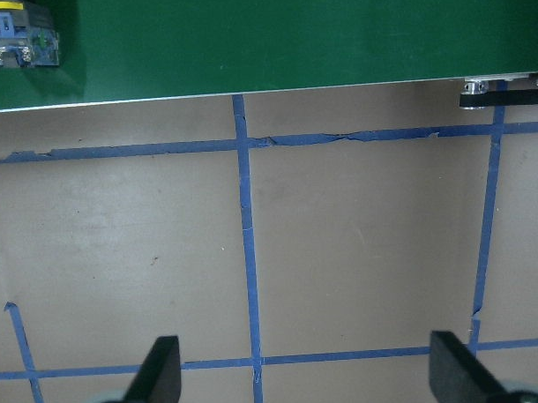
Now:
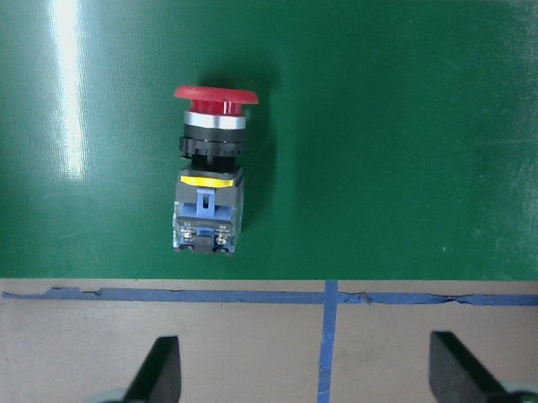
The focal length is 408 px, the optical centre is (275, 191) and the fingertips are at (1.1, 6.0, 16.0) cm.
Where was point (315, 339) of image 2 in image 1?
[234, 181]
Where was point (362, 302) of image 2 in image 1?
[268, 146]
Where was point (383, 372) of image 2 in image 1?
[294, 207]
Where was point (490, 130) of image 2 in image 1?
out of view
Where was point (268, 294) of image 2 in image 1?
[190, 145]
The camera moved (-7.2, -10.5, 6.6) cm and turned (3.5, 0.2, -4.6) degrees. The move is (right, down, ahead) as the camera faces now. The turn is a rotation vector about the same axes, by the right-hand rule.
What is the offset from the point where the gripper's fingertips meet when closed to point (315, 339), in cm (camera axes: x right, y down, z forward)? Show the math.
Match in image 1: (234, 181)
Lens distortion: small
Corrected for the turn = (234, 181) rotated by (-3.5, -0.2, 4.6) degrees = (232, 203)
Parallax in y = 203 - 339 = -136 px
Pixels from centre = 203 - 191 = 12 px
Depth = (focal length * move down - pixels from centre * move ahead) / parallax = (408 * (-10.5) - 12 * 6.6) / (-136) = (-4284 - 79.2) / (-136) = -4363.2 / (-136) = 32.1 cm
Right of the camera = (x - centre x) * depth / focal length = (315 - 275) * 32.1 / 408 = 3.1 cm
Down from the camera = (y - centre y) * depth / focal length = (339 - 191) * 32.1 / 408 = 11.6 cm
Offset = (right, down, depth) - fingertips = (3.1, 11.6, 32.1) - (1.1, 6.0, 16.0) = (2.0, 5.6, 16.1) cm
Between the fingers? no
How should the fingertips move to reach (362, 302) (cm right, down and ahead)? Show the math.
Match in image 1: (268, 146)
Lens distortion: small
Corrected for the turn = (268, 146) rotated by (-3.5, -0.2, 4.6) degrees = (269, 171)
Parallax in y = 171 - 302 = -131 px
Pixels from centre = 171 - 191 = -20 px
Depth = (focal length * move down - pixels from centre * move ahead) / parallax = (408 * (-10.5) - (-20) * 6.6) / (-131) = (-4284 - (-132)) / (-131) = -4152 / (-131) = 31.7 cm
Right of the camera = (x - centre x) * depth / focal length = (362 - 275) * 31.7 / 408 = 6.8 cm
Down from the camera = (y - centre y) * depth / focal length = (302 - 191) * 31.7 / 408 = 8.6 cm
Offset = (right, down, depth) - fingertips = (6.8, 8.6, 31.7) - (1.1, 6.0, 16.0) = (5.7, 2.6, 15.7) cm
Between the fingers? no
